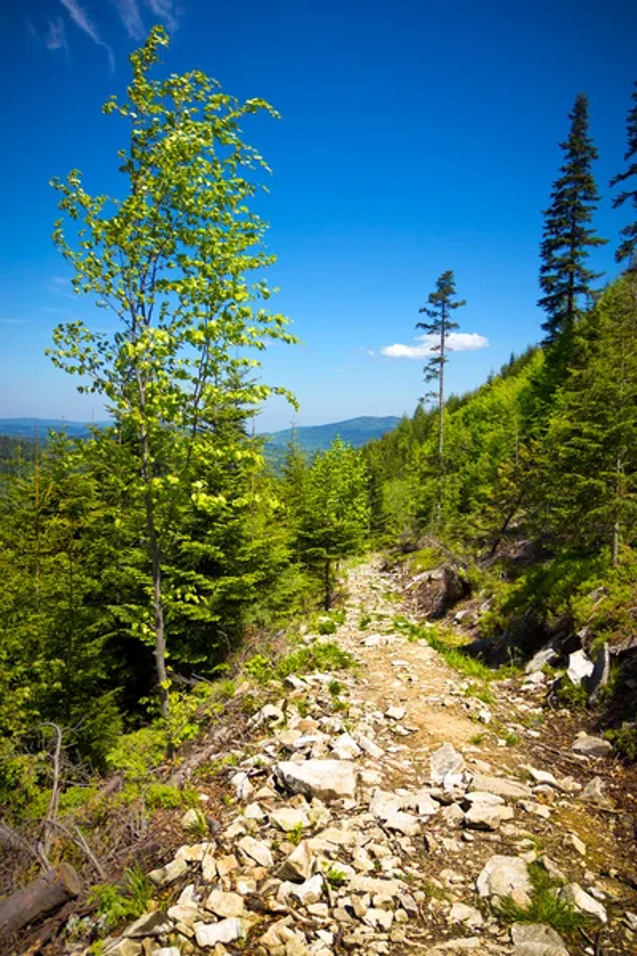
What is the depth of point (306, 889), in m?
3.834
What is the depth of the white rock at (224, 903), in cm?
369.5
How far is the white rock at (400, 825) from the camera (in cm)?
472.7
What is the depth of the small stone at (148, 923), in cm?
346.7
